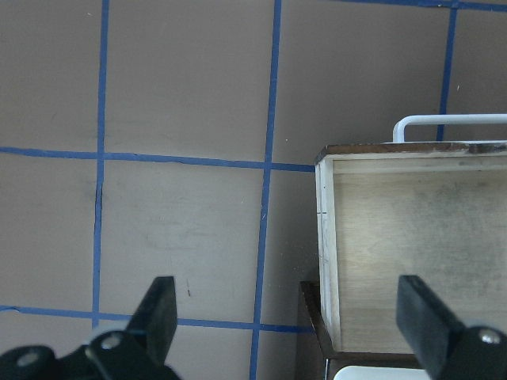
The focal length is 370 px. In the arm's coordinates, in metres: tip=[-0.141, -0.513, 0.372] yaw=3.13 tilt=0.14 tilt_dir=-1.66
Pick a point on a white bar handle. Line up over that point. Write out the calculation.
White bar handle: pixel (486, 118)
Where the gripper would land: (271, 198)
Gap right in the picture ≈ 0.228 m
Gap up in the picture ≈ 0.094 m
Picture right, in the arm's axes = (cos(yaw), sin(yaw)) = (cos(3.13), sin(3.13)) = (-1.000, 0.012)
Picture up, in the arm's axes = (-sin(yaw), cos(yaw)) = (-0.012, -1.000)
Move = gap right × picture right + gap up × picture up = 0.228 × (-1.000, 0.012) + 0.094 × (-0.012, -1.000) = (-0.229, -0.091) m
New position = tip + move = (-0.141, -0.513) + (-0.229, -0.091) = (-0.370, -0.604) m
Length of the move = √((-0.229)² + (-0.091)²) = 0.246 m
Already lined up (within 0.02 m)? 0.246 ≥ 0.02, so no
